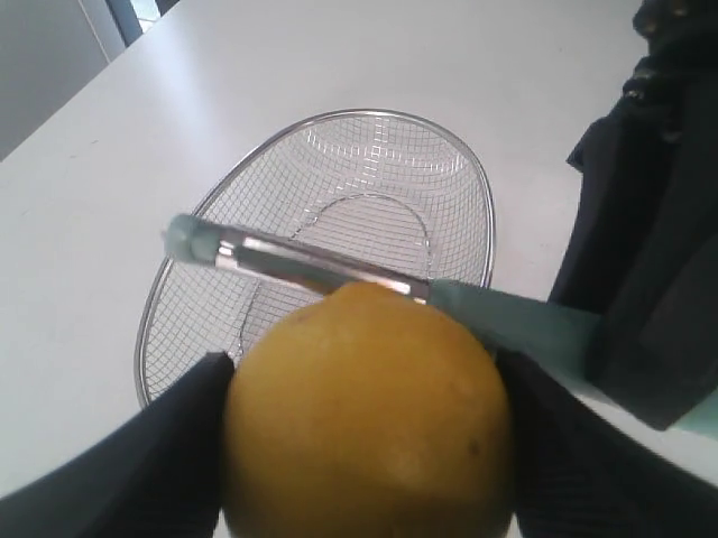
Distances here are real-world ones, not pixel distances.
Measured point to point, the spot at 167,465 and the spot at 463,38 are 62.8 cm apart.
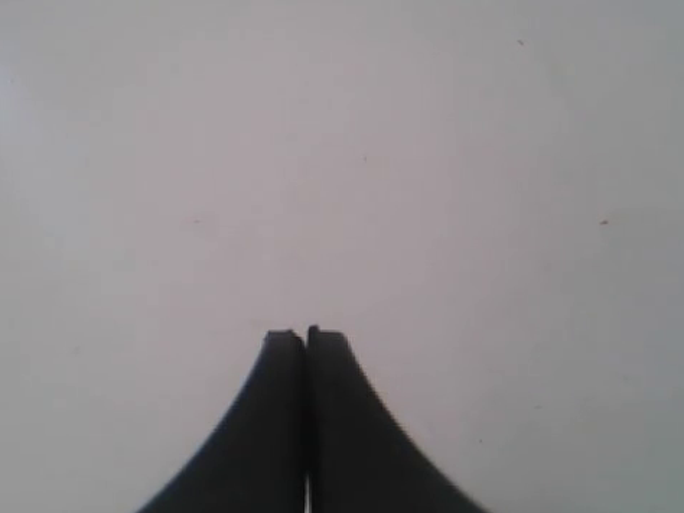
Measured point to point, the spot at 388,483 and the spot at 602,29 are 37.5 cm apart.
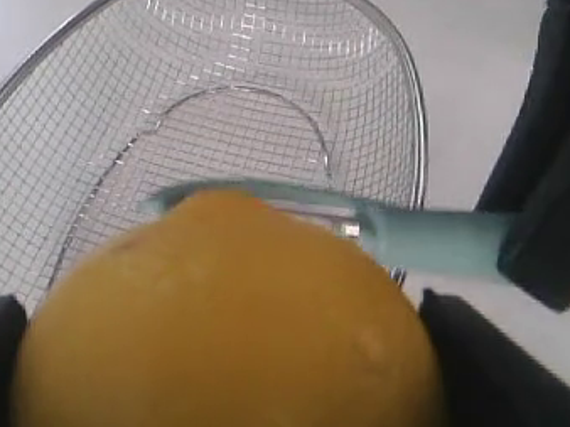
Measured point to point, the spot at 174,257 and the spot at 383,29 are 33.9 cm apart.
